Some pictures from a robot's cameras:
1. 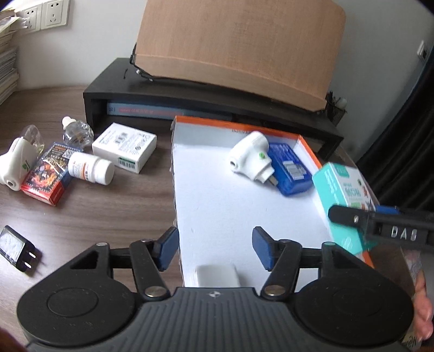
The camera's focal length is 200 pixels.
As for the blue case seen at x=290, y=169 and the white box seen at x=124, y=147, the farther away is the blue case.
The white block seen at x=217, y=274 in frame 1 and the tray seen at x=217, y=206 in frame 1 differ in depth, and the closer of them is the white block.
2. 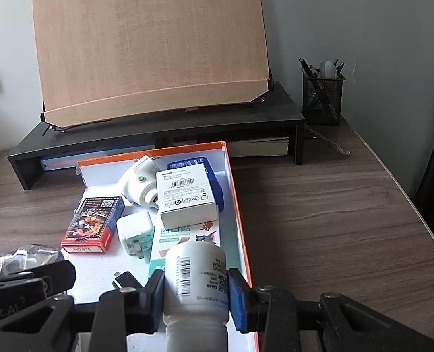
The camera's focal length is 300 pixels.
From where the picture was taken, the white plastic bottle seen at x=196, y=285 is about 0.119 m away.
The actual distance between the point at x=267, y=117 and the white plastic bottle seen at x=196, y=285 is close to 0.344 m.
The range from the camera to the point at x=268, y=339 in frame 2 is 0.064 m.
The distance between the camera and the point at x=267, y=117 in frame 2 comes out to 0.426 m.
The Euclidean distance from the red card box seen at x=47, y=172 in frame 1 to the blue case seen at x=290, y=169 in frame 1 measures 0.338 m.
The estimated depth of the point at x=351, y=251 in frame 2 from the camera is 0.304 m.
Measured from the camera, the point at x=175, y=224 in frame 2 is 0.306 m away.
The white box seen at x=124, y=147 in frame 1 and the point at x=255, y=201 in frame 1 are 0.188 m apart.
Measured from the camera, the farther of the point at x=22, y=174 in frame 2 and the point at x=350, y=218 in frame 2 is the point at x=22, y=174 in frame 2.
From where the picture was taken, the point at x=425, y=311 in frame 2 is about 0.225 m away.
